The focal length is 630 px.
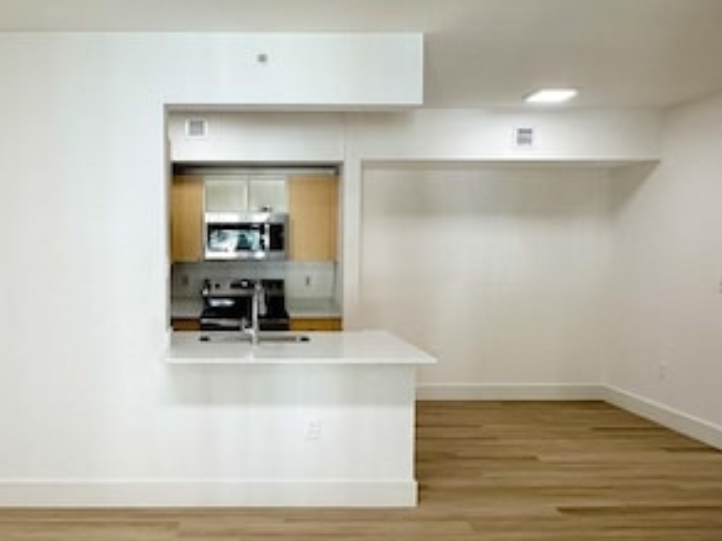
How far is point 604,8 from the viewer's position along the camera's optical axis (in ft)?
10.8

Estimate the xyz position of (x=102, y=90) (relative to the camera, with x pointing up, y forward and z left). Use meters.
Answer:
(0.95, 3.18, 1.39)

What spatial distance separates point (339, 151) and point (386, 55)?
2.05m

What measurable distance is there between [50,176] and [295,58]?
1.44 meters

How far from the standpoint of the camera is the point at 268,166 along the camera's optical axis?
5590mm

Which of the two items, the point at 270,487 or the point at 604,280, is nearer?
the point at 270,487

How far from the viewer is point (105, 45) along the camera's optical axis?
3.17m

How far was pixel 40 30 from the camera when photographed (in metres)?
3.08

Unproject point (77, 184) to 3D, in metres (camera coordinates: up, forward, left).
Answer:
(0.46, 3.17, 1.54)

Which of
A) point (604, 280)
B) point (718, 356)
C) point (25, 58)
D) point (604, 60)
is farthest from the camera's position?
point (604, 280)

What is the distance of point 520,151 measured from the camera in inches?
224

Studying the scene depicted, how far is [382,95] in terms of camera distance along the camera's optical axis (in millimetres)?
3451

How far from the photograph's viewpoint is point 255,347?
3582 millimetres

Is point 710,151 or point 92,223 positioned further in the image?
point 710,151

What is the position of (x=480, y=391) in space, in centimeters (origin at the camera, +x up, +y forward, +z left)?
(-120, 641, -107)

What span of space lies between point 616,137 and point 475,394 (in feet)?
8.47

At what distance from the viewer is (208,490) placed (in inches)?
132

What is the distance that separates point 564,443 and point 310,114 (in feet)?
10.7

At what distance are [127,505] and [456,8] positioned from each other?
3.05 m

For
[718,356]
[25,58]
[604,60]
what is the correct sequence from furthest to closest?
[718,356] > [604,60] > [25,58]

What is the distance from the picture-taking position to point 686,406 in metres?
5.46

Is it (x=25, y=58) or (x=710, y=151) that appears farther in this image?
(x=710, y=151)

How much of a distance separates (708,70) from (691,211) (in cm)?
129
